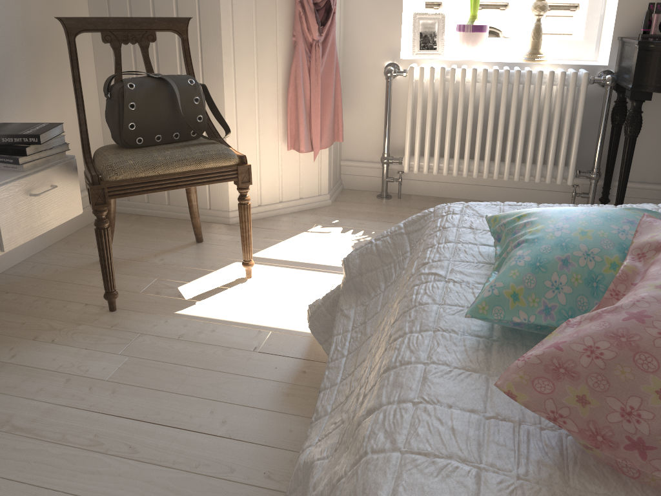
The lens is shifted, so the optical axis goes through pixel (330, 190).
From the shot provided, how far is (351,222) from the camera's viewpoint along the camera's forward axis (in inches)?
102

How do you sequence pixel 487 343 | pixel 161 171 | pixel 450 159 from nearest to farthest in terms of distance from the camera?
pixel 487 343 < pixel 161 171 < pixel 450 159

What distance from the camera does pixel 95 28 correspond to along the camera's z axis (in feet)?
6.62

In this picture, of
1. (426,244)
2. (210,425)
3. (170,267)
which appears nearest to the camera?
(426,244)

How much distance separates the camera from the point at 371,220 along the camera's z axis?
2.62 metres

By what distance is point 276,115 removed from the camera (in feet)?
8.37

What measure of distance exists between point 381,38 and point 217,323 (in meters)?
1.67

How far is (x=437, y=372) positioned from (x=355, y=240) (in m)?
1.69

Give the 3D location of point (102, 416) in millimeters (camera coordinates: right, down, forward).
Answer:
(-542, 538, 1358)

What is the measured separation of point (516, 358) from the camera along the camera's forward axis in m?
0.74

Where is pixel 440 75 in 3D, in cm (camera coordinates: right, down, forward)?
(51, -53, 264)

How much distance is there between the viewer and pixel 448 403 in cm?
65

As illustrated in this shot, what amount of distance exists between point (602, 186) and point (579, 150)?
21 cm

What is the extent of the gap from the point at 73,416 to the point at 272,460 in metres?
0.50

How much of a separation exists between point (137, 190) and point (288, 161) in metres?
0.97

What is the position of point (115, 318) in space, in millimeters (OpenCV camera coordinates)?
(-672, 400, 1779)

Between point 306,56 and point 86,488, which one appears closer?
point 86,488

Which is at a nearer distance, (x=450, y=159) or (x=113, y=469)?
(x=113, y=469)

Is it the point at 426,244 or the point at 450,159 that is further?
the point at 450,159

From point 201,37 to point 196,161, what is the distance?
2.41 feet

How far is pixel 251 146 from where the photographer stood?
2527 mm

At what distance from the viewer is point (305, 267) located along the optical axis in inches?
84.6

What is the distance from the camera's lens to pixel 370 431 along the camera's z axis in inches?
25.1
